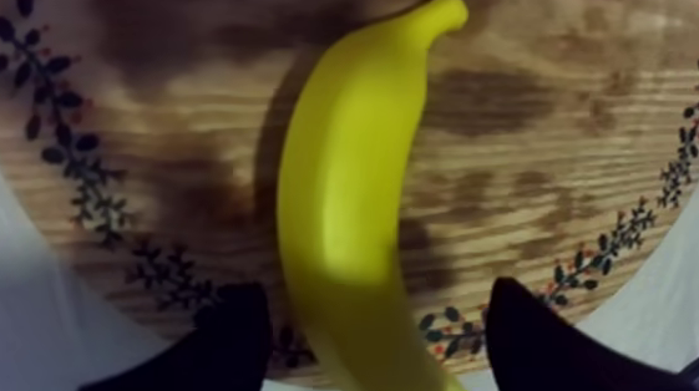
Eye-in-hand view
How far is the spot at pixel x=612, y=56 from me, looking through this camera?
172 mm
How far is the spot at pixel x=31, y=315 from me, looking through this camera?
150 mm
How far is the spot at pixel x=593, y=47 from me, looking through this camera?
170 mm
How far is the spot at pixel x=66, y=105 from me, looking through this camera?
126 mm
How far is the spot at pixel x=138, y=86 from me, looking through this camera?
133 mm
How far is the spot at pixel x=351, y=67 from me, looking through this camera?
124 mm
